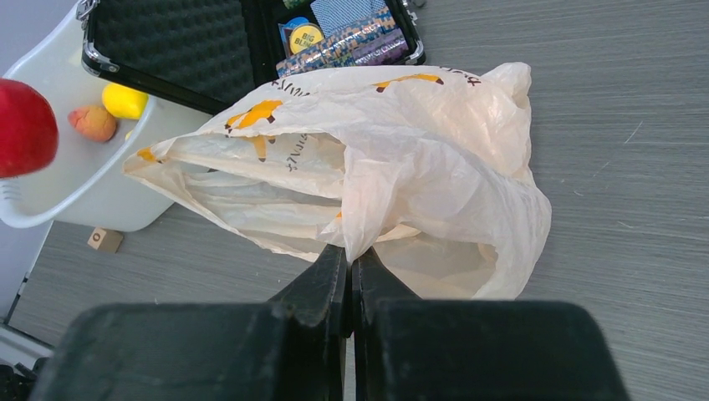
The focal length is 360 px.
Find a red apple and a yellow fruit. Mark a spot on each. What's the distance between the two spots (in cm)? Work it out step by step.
Red apple: pixel (28, 121), depth ~ 25.5 cm
Yellow fruit: pixel (124, 100), depth ~ 59.7 cm
Offset across the image ~ 18.9 cm
Depth offset = 59.7 - 25.5 = 34.2 cm
Straight-line distance = sqrt(offset across the image**2 + depth offset**2) = sqrt(18.9**2 + 34.2**2) = 39.1 cm
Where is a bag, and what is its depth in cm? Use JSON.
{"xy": [407, 150], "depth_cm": 16.3}
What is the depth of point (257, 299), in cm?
44.9
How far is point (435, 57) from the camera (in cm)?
46.3
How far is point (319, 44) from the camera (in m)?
0.48
